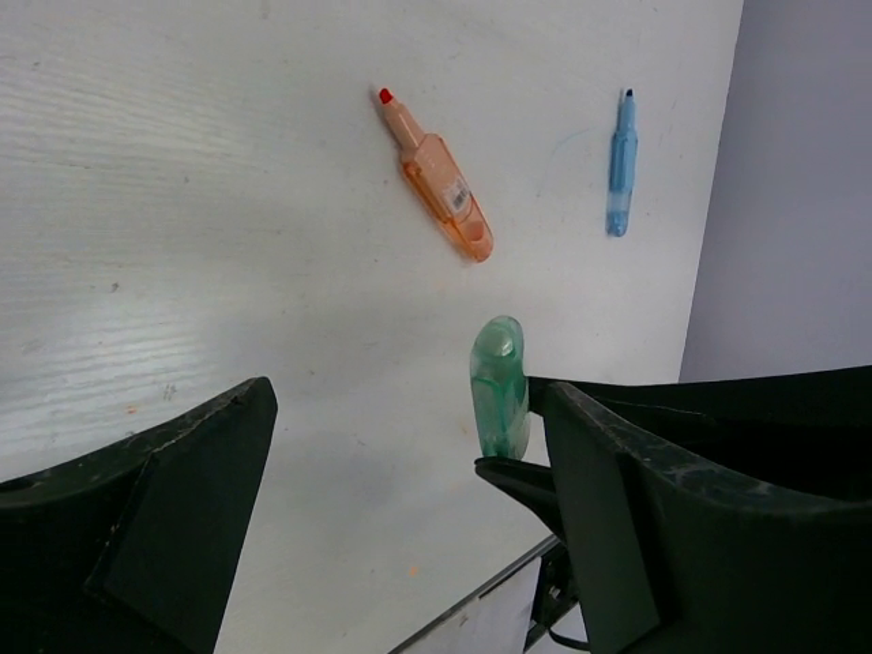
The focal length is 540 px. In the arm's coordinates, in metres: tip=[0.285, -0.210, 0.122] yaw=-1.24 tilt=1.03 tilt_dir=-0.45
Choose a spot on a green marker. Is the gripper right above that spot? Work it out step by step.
Green marker: at (500, 388)
Spot straight below the gripper: (217, 334)
Error right in the picture ≈ 0.013 m
Error up in the picture ≈ 0.003 m
Picture right, in the arm's axes = (cos(yaw), sin(yaw)) = (cos(-1.24), sin(-1.24)) = (0.325, -0.946)
Picture up, in the arm's axes = (-sin(yaw), cos(yaw)) = (0.946, 0.325)
Move = error right · picture right + error up · picture up = 0.013 · (0.325, -0.946) + 0.003 · (0.946, 0.325) = (0.007, -0.011) m
Target = tip + move = (0.285, -0.210) + (0.007, -0.011) = (0.292, -0.221) m
Length of the move = √(0.007² + (-0.011)²) = 0.013 m
Lined up (within 0.02 m)? 0.013 < 0.02, so yes
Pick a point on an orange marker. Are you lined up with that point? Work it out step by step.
Orange marker: at (439, 179)
Spot straight below the gripper: (217, 334)
Error right in the picture ≈ 0.116 m
Error up in the picture ≈ 0.064 m
Picture right, in the arm's axes = (cos(yaw), sin(yaw)) = (cos(-1.24), sin(-1.24)) = (0.325, -0.946)
Picture up, in the arm's axes = (-sin(yaw), cos(yaw)) = (0.946, 0.325)
Move = error right · picture right + error up · picture up = 0.116 · (0.325, -0.946) + 0.064 · (0.946, 0.325) = (0.098, -0.089) m
Target = tip + move = (0.285, -0.210) + (0.098, -0.089) = (0.383, -0.299) m
Length of the move = √(0.098² + (-0.089)²) = 0.132 m
Lined up (within 0.02 m)? 0.132 ≥ 0.02, so no
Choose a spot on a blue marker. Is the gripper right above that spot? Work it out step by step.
Blue marker: at (623, 164)
Spot straight below the gripper: (217, 334)
Error right in the picture ≈ 0.341 m
Error up in the picture ≈ 0.084 m
Picture right, in the arm's axes = (cos(yaw), sin(yaw)) = (cos(-1.24), sin(-1.24)) = (0.325, -0.946)
Picture up, in the arm's axes = (-sin(yaw), cos(yaw)) = (0.946, 0.325)
Move = error right · picture right + error up · picture up = 0.341 · (0.325, -0.946) + 0.084 · (0.946, 0.325) = (0.190, -0.295) m
Target = tip + move = (0.285, -0.210) + (0.190, -0.295) = (0.475, -0.505) m
Length of the move = √(0.190² + (-0.295)²) = 0.351 m
Lined up (within 0.02 m)? 0.351 ≥ 0.02, so no
